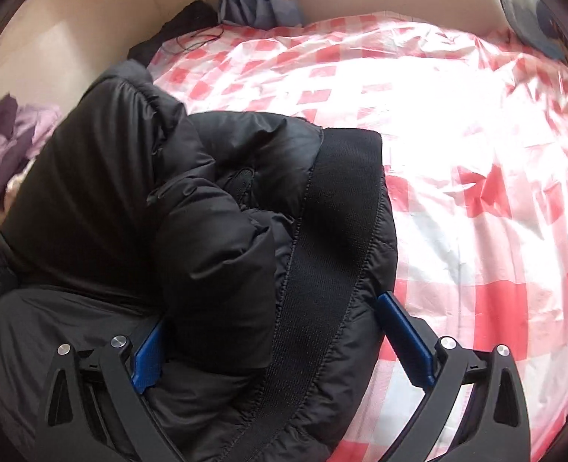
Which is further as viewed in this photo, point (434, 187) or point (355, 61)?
point (355, 61)

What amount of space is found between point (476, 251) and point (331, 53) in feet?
1.604

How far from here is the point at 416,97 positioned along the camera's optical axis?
0.255 metres

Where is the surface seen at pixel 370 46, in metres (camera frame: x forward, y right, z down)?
(0.357, 0.193, -0.409)

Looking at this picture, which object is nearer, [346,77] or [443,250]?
[443,250]

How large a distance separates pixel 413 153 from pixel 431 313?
6.52 inches

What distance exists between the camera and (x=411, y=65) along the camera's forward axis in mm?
305

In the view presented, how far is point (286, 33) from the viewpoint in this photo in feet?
1.610

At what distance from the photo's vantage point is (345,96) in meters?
0.306

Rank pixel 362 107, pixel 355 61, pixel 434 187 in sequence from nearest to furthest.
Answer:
pixel 434 187, pixel 362 107, pixel 355 61

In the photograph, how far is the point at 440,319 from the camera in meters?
0.142

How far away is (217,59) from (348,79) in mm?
448

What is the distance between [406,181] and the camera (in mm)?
202

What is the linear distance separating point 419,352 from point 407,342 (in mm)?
11

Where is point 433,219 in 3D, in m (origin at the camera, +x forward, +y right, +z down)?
(0.178, 0.137, -0.011)

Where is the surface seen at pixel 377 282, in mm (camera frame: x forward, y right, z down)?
(115, 51, 28)

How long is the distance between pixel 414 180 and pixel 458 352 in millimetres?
184

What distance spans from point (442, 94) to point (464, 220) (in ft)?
0.749

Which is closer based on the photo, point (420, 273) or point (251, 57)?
point (420, 273)

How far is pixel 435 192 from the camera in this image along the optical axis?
18.7 cm

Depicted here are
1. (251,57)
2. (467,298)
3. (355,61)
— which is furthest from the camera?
(251,57)

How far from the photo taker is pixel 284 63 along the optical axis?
43.6 centimetres

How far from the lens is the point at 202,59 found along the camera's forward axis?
1.747ft
